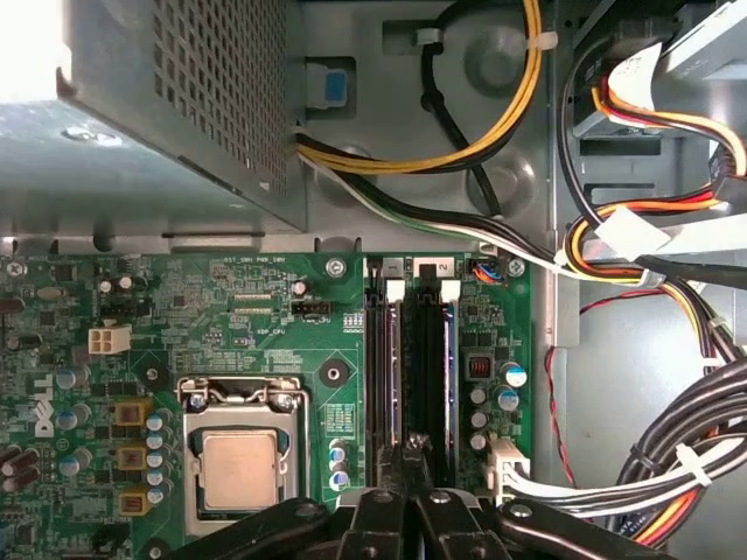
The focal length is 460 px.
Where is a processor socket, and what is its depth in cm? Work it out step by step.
Pixel: (238, 467)
Opposite edges: (238, 429), (240, 511)
Span in pixels = √((240 - 238)² + (511 - 429)²) = 82 px
Actual span ≈ 3.3 cm
Depth = focal length · actual span / span in pixels = 460 · 3.3 / 82 = 18.5 cm
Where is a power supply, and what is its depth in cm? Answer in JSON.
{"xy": [175, 92], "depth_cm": 7.2}
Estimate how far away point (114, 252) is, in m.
0.193
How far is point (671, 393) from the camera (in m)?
0.201
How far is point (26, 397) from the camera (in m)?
0.191
